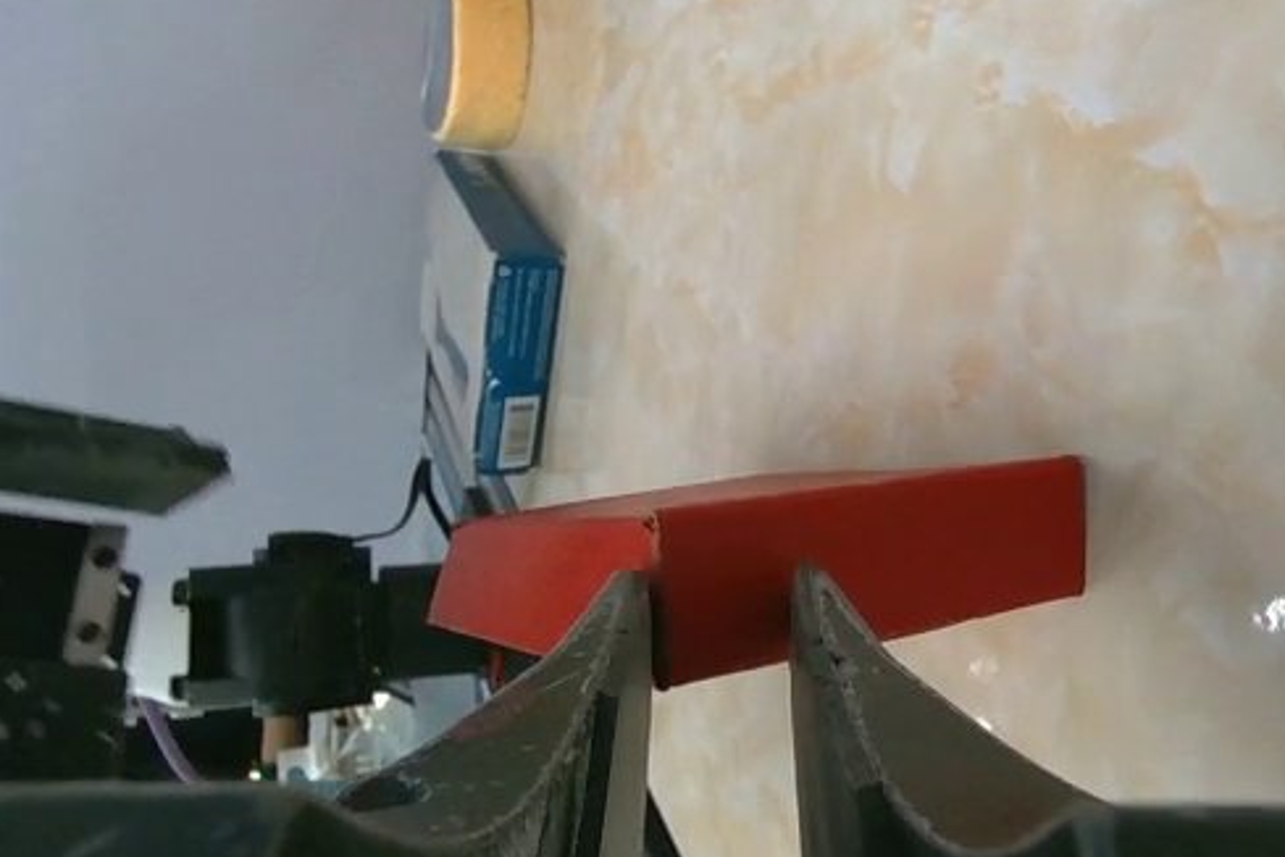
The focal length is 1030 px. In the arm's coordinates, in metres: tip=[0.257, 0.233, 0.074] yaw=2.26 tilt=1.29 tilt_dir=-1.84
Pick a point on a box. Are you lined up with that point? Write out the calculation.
Box: at (497, 266)
Spot straight below the gripper: (748, 591)
Error right in the picture ≈ -0.323 m
Error up in the picture ≈ 0.112 m
Picture right, in the arm's axes = (cos(yaw), sin(yaw)) = (cos(2.26), sin(2.26)) = (-0.636, 0.772)
Picture up, in the arm's axes = (-sin(yaw), cos(yaw)) = (-0.772, -0.636)
Move = error right * picture right + error up * picture up = -0.323 * (-0.636, 0.772) + 0.112 * (-0.772, -0.636) = (0.119, -0.321) m
New position = tip + move = (0.257, 0.233) + (0.119, -0.321) = (0.376, -0.088) m
Distance to move = sqrt(0.119^2 + (-0.321)^2) = 0.342 m
Lined up (within 0.02 m)? 0.342 >= 0.02, so no
